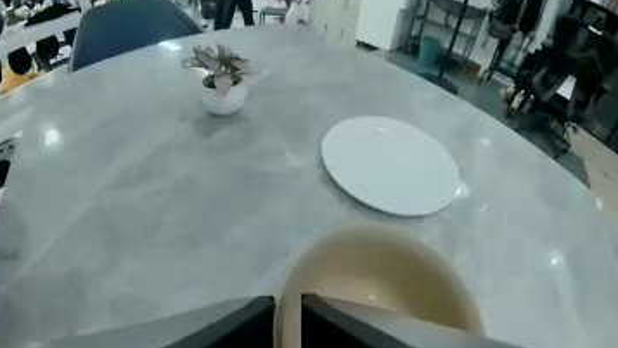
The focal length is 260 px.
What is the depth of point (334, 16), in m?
3.144
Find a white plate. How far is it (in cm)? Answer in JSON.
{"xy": [390, 165], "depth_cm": 27.4}
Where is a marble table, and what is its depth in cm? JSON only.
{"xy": [115, 196], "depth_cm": 23.6}
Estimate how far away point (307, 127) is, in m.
0.326
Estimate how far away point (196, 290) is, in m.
0.178
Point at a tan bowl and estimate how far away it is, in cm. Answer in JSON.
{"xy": [393, 272], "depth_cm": 13.7}
